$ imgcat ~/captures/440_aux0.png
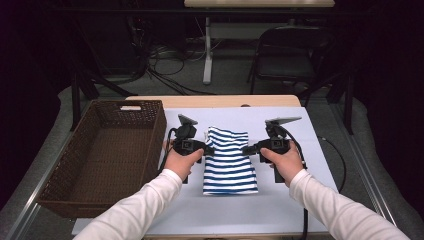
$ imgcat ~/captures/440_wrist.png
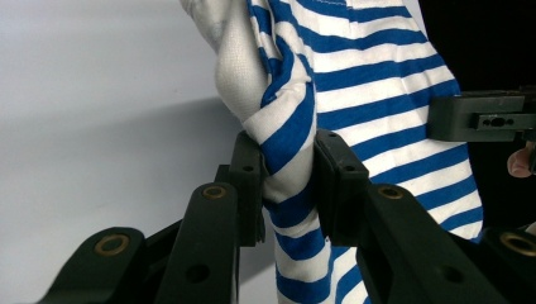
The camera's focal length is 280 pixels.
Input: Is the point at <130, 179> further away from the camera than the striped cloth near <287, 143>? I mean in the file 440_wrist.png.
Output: yep
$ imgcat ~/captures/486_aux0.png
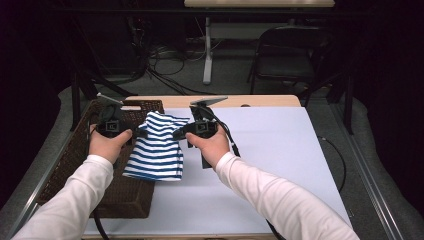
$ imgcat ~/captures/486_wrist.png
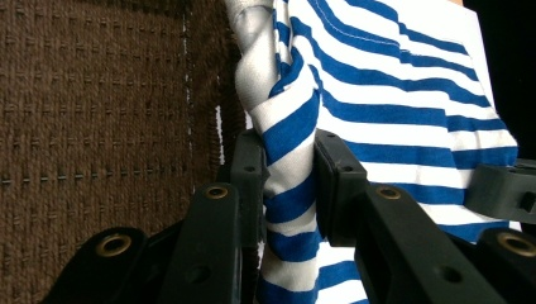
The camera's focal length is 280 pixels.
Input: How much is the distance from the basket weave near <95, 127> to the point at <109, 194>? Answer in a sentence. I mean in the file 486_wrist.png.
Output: Measured in 3D, the distance from the basket weave near <95, 127> to the point at <109, 194> is 5.6 cm.
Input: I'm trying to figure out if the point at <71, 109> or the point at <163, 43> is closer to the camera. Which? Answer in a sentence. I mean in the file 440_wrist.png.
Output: Between the point at <71, 109> and the point at <163, 43>, the one that comes first in depth is the point at <71, 109>.
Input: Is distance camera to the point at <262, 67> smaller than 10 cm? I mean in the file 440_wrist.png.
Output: yep
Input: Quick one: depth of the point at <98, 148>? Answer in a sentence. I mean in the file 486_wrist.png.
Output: By my estimate, the point at <98, 148> is 22.1 cm from the camera.
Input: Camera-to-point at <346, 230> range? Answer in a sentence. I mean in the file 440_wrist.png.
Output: The z-distance from the camera to the point at <346, 230> is 7.7 cm.
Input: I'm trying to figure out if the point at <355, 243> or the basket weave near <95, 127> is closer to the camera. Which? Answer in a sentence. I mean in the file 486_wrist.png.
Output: In the depth comparison of the point at <355, 243> and the basket weave near <95, 127>, the closer one is the point at <355, 243>.
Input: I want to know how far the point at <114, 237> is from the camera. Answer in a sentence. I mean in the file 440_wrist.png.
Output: In camera coordinates, the point at <114, 237> has a depth of 6.0 cm.
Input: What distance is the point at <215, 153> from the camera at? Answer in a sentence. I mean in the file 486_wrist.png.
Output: Relative to the camera, the point at <215, 153> sits at a depth of 20.3 cm.
